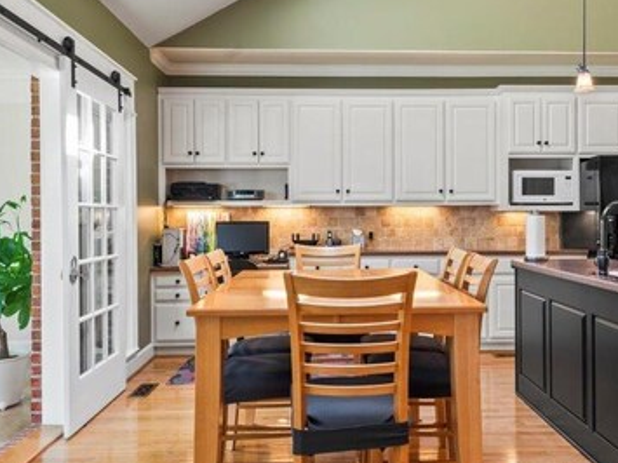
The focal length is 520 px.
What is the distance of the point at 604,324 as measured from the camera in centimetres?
243

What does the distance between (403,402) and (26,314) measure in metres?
2.77

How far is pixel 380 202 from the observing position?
16.1 ft

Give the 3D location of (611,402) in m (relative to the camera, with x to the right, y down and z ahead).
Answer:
(1.43, 0.81, 2.37)

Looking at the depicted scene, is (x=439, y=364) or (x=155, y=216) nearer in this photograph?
(x=439, y=364)

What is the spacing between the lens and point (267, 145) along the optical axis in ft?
16.2

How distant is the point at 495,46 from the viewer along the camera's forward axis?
4548 millimetres

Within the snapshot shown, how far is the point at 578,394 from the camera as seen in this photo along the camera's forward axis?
2.68 meters

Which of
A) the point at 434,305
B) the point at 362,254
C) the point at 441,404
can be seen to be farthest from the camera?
the point at 362,254

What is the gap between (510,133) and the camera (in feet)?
15.4

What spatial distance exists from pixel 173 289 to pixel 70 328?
157 cm

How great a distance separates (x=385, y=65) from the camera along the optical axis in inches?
194

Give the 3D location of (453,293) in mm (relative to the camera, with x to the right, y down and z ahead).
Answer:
(627, 264, 2198)

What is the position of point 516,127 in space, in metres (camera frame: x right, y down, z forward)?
(1.94, -0.97, 4.69)

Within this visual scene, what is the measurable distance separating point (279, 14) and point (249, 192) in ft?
5.34

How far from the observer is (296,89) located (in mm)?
4959

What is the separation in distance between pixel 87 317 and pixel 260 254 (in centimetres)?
184

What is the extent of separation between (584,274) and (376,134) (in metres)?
2.62

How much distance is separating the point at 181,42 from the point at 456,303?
3.75 meters

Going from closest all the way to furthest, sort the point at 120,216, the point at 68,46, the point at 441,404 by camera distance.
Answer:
1. the point at 441,404
2. the point at 68,46
3. the point at 120,216

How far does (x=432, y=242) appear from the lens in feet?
16.9

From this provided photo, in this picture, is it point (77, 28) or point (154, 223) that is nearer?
point (77, 28)

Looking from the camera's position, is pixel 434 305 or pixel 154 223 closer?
pixel 434 305
